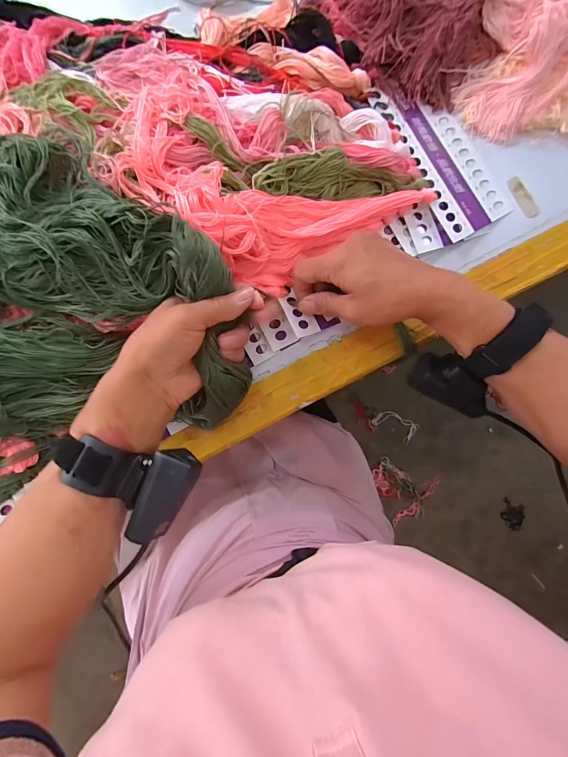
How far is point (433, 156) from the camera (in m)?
0.352
